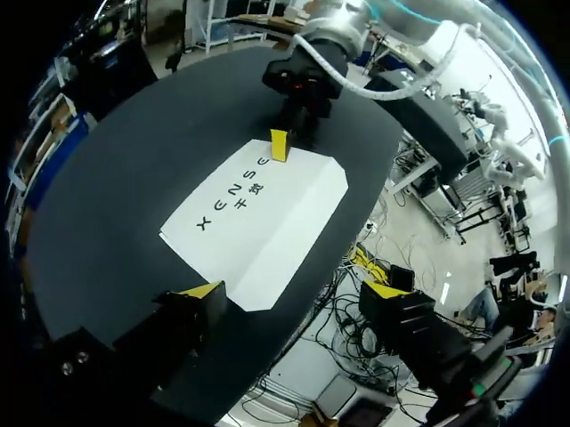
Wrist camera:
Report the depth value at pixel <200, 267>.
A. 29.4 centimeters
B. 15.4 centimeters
B
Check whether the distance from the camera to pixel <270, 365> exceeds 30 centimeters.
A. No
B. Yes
A
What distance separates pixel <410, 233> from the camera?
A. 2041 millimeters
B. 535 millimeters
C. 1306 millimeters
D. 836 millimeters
C
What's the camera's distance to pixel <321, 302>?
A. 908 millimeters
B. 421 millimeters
A
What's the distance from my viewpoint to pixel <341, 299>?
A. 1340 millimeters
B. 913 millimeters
B
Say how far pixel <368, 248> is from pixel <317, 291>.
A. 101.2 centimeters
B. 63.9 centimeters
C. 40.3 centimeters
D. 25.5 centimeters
A
